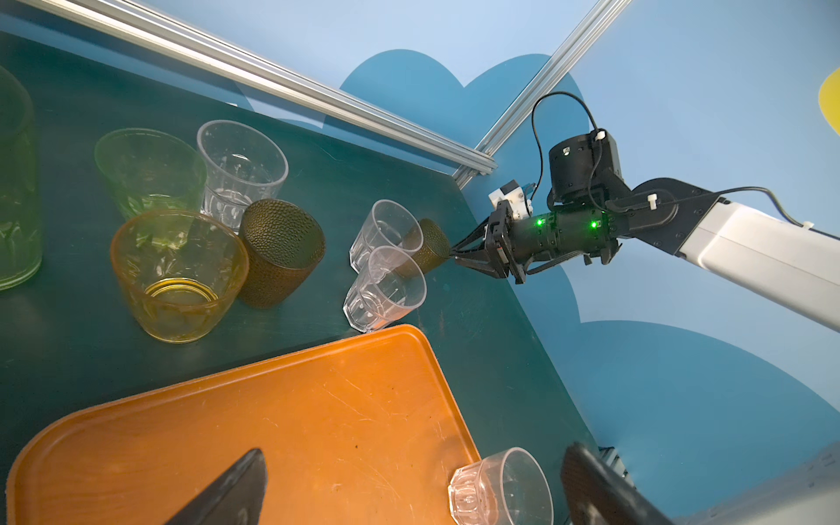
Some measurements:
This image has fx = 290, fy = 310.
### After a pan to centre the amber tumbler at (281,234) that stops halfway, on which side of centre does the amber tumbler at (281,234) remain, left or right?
left

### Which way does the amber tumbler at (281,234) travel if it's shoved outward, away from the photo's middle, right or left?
left

